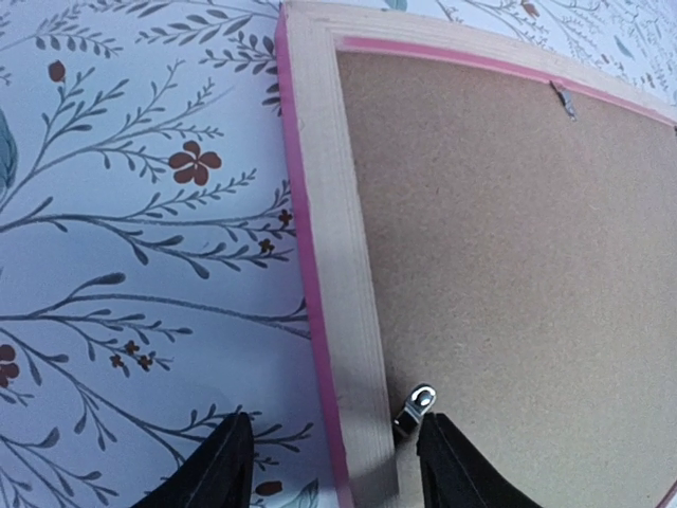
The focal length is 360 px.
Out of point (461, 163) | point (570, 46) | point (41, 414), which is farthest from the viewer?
point (570, 46)

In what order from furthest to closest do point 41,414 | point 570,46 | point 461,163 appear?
point 570,46 → point 461,163 → point 41,414

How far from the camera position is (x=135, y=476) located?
8.4cm

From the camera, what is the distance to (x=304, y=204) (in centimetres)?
9.7

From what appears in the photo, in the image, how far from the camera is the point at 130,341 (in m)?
0.089

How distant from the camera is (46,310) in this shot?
82 millimetres

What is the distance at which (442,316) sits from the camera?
0.116m

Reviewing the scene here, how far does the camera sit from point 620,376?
145 mm

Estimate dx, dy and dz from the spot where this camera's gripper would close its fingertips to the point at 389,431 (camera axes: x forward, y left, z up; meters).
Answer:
(0.001, -0.015, -0.001)

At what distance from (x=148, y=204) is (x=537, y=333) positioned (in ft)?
0.486

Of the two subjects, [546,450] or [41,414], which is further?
[546,450]

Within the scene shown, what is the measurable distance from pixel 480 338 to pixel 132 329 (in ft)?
0.375

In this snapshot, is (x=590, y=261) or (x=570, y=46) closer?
(x=590, y=261)

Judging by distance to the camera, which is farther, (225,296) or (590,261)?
(590,261)

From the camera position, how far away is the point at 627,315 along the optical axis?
0.150 m

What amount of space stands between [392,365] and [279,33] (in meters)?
0.114

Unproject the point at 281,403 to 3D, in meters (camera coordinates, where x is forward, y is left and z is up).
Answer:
(0.100, 0.016, -0.046)

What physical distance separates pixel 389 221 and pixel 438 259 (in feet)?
0.071

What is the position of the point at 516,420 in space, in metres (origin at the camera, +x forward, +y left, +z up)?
(0.122, -0.073, -0.069)

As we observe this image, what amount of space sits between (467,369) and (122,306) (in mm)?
114

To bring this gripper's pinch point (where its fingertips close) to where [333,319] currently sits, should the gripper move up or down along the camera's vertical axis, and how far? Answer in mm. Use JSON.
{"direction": "up", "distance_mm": 33}

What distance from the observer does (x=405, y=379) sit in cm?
11.1

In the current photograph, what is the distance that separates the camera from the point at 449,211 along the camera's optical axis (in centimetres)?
12.1

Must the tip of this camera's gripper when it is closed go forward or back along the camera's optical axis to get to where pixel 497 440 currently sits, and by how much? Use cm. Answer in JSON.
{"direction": "forward", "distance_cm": 2.5}

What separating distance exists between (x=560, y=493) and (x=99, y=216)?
0.227 meters

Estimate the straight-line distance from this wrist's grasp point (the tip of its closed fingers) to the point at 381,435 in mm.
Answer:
13

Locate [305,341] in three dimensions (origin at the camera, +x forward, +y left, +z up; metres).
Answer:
(0.104, 0.009, -0.027)
